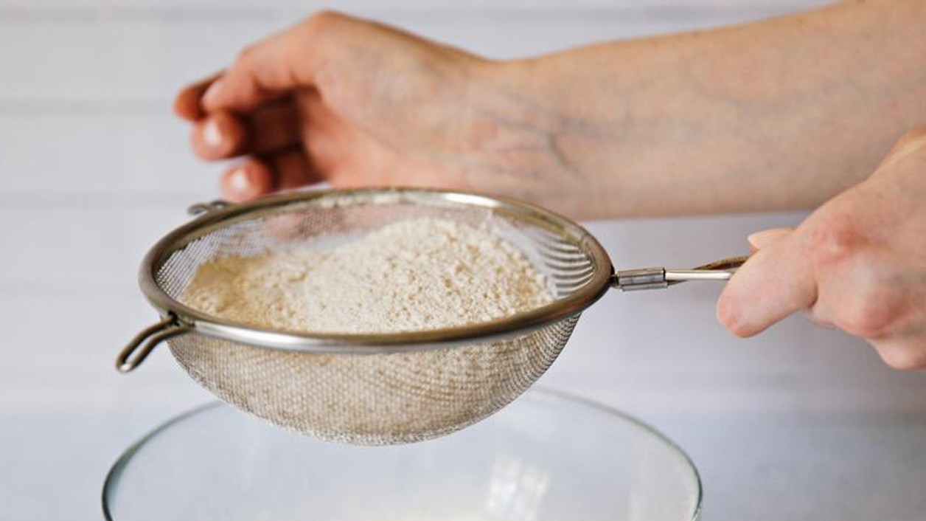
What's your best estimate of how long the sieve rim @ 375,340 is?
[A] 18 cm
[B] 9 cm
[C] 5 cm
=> [A] 18 cm
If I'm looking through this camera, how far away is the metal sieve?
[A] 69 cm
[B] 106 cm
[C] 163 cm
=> [A] 69 cm
